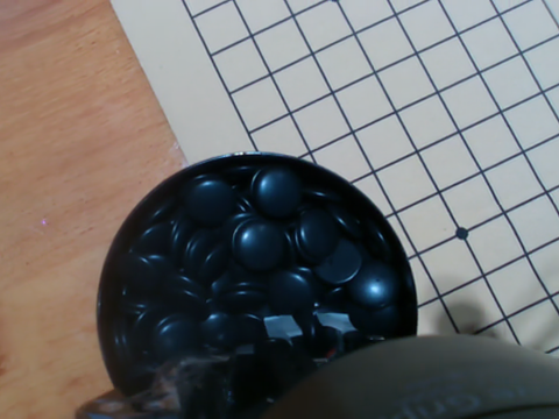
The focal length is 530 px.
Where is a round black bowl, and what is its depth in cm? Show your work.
Location: (254, 242)
Endpoints: (99, 290), (392, 232)
Span in pixels = √((392 − 99)² + (290 − 232)²) = 299 px
True span ≈ 12.3 cm
Distance = focal length × true span ÷ span in pixels = 530 × 12.3 ÷ 299 = 21.8 cm
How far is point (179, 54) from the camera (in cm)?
27.3
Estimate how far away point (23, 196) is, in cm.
26.9
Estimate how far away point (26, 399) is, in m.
0.258
